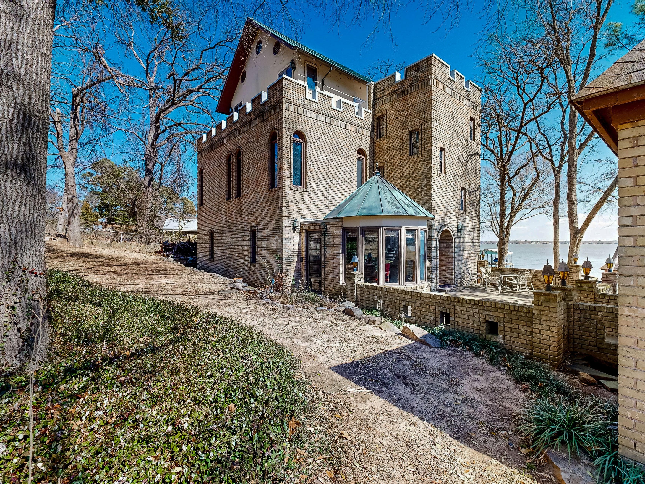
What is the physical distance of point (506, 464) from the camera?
9.47 feet

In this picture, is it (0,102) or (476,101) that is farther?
(476,101)

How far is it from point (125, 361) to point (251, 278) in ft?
29.4

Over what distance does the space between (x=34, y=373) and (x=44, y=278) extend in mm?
1320

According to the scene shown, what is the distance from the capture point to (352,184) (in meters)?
12.6

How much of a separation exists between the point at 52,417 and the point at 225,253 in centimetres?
1217

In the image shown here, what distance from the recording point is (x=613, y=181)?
11847 mm

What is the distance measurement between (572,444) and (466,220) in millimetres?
11004

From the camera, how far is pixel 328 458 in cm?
280

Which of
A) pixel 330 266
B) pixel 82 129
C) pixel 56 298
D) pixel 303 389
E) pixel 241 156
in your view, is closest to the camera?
pixel 303 389

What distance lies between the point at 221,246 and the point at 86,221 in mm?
20591

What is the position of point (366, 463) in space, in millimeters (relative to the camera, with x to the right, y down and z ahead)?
(426, 2107, 2788)

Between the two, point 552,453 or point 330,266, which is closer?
point 552,453

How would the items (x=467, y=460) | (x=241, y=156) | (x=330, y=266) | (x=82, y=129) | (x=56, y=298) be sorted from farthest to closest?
(x=82, y=129) > (x=241, y=156) > (x=330, y=266) > (x=56, y=298) > (x=467, y=460)

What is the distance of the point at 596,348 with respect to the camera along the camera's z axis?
5.61 m

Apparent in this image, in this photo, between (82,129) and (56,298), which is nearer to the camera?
(56,298)

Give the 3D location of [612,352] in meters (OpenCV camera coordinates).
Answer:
(5.42, 2.06, 5.41)

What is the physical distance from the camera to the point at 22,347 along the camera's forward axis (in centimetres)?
337

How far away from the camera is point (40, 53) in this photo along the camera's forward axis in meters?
3.63

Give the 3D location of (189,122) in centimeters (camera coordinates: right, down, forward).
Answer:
(-876, -787, 1950)

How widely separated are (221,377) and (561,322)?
605 cm

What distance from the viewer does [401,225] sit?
9558mm

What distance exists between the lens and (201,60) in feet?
34.6
